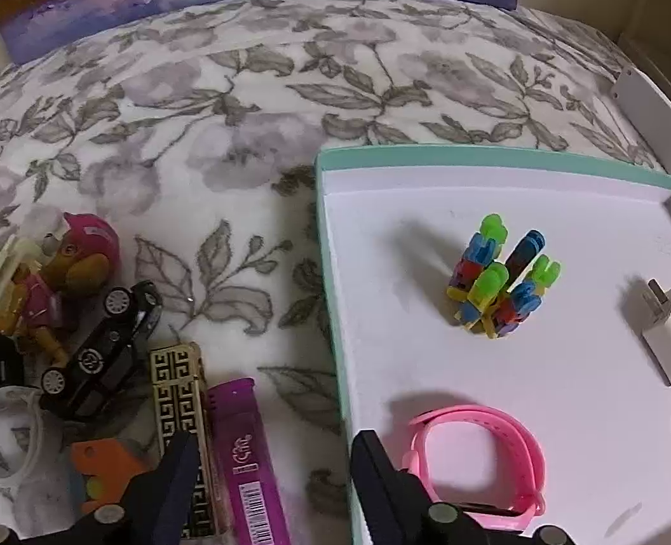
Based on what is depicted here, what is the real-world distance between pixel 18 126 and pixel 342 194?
299 millimetres

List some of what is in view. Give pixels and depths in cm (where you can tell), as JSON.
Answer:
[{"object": "purple lighter", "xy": [250, 475], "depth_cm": 13.0}, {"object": "white box", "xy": [661, 119]}, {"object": "orange card", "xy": [100, 463], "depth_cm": 11.8}, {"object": "toy dog", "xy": [69, 272], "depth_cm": 14.7}, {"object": "black toy car", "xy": [107, 348], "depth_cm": 13.3}, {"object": "white band", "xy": [9, 437]}]

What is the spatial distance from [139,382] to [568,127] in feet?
1.09

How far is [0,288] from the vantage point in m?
0.14

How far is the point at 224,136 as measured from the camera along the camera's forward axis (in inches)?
8.59

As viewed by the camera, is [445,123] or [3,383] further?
[445,123]

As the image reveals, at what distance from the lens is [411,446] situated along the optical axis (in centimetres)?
13.9

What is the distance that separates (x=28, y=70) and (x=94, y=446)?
0.43 metres

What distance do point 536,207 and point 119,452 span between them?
0.798 feet

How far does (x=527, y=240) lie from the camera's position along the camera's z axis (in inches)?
5.68

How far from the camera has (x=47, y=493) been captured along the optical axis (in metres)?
0.12

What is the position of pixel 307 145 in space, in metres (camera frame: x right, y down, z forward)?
(-0.014, -0.073, 0.217)

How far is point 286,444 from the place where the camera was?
0.479 feet

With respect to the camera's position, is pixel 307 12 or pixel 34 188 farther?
pixel 307 12

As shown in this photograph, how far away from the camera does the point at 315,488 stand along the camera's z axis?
138 millimetres

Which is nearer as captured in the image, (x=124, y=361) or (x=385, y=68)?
(x=124, y=361)

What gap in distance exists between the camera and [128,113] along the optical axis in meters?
0.24

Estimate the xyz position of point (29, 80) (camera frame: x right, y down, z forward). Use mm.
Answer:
(-306, -228, 285)
